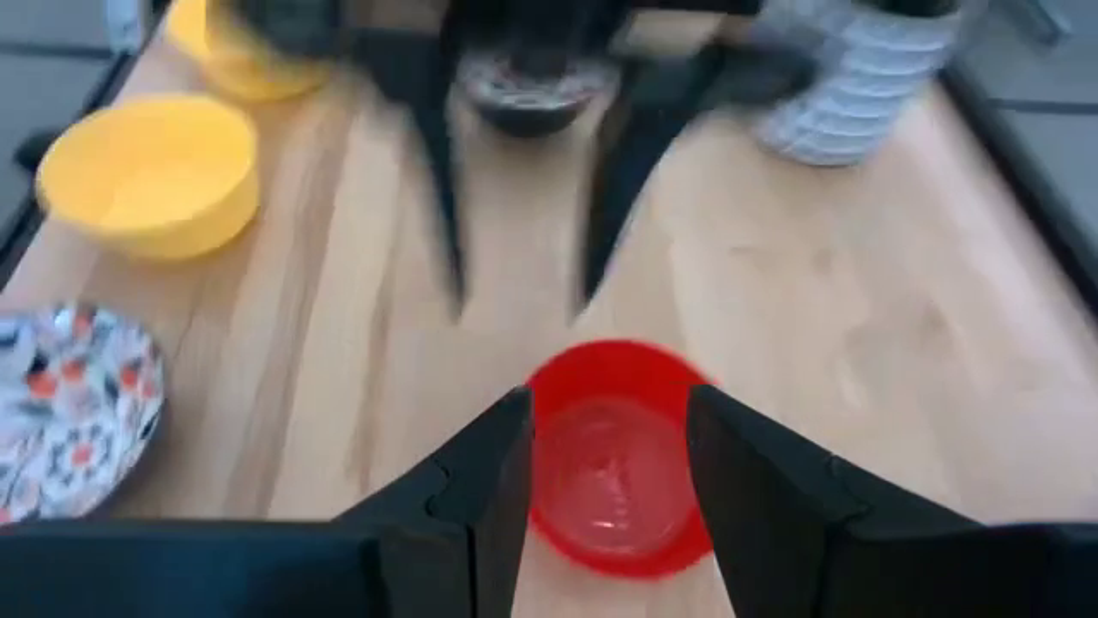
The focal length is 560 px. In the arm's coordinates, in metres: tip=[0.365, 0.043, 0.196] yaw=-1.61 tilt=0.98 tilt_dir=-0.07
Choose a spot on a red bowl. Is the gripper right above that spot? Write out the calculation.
Red bowl: pixel (615, 514)
Going straight down, the gripper lands at: (556, 584)
Offset right in the picture ≈ 0.028 m
Offset up in the picture ≈ 0.029 m
Picture right, in the arm's axes = (cos(yaw), sin(yaw)) = (cos(-1.61), sin(-1.61)) = (-0.039, -0.999)
Picture up, in the arm's axes = (-sin(yaw), cos(yaw)) = (0.999, -0.039)
Move = offset right × picture right + offset up × picture up = 0.028 × (-0.039, -0.999) + 0.029 × (0.999, -0.039) = (0.028, -0.029) m
Target = tip + move = (0.365, 0.043) + (0.028, -0.029) = (0.393, 0.014) m
Length of the move = √(0.028² + (-0.029)²) = 0.040 m
Lined up (within 0.02 m)? 0.040 ≥ 0.02, so no
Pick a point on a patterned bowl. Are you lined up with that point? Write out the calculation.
Patterned bowl: pixel (81, 361)
Going straight down, the gripper lands at: (556, 584)
Offset right in the picture ≈ -0.248 m
Offset up in the picture ≈ 0.093 m
Picture right, in the arm's axes = (cos(yaw), sin(yaw)) = (cos(-1.61), sin(-1.61)) = (-0.039, -0.999)
Picture up, in the arm's axes = (-sin(yaw), cos(yaw)) = (0.999, -0.039)
Move = offset right × picture right + offset up × picture up = -0.248 × (-0.039, -0.999) + 0.093 × (0.999, -0.039) = (0.103, 0.244) m
Target = tip + move = (0.365, 0.043) + (0.103, 0.244) = (0.468, 0.287) m
Length of the move = √(0.103² + 0.244²) = 0.265 m
Lined up (within 0.02 m)? 0.265 ≥ 0.02, so no
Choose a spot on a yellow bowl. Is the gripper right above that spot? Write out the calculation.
Yellow bowl: pixel (146, 172)
Going straight down, the gripper lands at: (556, 584)
Offset right in the picture ≈ -0.280 m
Offset up in the picture ≈ 0.241 m
Picture right, in the arm's axes = (cos(yaw), sin(yaw)) = (cos(-1.61), sin(-1.61)) = (-0.039, -0.999)
Picture up, in the arm's axes = (-sin(yaw), cos(yaw)) = (0.999, -0.039)
Move = offset right × picture right + offset up × picture up = -0.280 × (-0.039, -0.999) + 0.241 × (0.999, -0.039) = (0.252, 0.270) m
Target = tip + move = (0.365, 0.043) + (0.252, 0.270) = (0.617, 0.313) m
Length of the move = √(0.252² + 0.270²) = 0.369 m
Lined up (within 0.02 m)? 0.369 ≥ 0.02, so no
